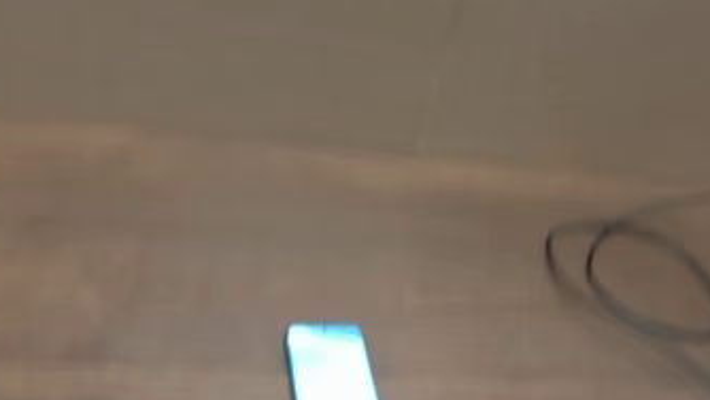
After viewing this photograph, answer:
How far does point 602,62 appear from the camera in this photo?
36.32 inches

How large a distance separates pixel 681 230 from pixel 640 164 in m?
0.126

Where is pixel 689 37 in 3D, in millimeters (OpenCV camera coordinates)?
(410, -198, 920)

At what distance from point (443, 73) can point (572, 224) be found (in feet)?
0.820

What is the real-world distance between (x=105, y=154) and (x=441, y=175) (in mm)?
425

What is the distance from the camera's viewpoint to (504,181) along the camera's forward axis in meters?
0.949

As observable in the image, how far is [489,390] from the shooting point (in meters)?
0.657

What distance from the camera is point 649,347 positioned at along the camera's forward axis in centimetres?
75.6

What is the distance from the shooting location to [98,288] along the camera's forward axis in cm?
64.0

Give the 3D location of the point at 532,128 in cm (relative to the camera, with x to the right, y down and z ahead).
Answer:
(23.4, -9.3, 96.8)

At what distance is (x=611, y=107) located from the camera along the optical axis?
0.967 metres

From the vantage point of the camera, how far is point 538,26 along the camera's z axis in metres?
0.876

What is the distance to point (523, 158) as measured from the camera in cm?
99.6

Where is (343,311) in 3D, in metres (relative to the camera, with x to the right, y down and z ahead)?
(-0.013, 0.113, 0.692)

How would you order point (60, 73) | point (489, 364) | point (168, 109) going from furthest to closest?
point (168, 109)
point (60, 73)
point (489, 364)

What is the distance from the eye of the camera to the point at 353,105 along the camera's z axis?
2.940 ft

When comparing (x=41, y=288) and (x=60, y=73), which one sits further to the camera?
(x=60, y=73)

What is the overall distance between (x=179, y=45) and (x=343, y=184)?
255 mm

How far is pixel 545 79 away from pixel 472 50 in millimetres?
111

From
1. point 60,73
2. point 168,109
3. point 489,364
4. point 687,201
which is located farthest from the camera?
point 687,201

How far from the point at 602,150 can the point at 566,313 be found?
32.7cm

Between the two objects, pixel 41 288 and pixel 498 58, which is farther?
pixel 498 58
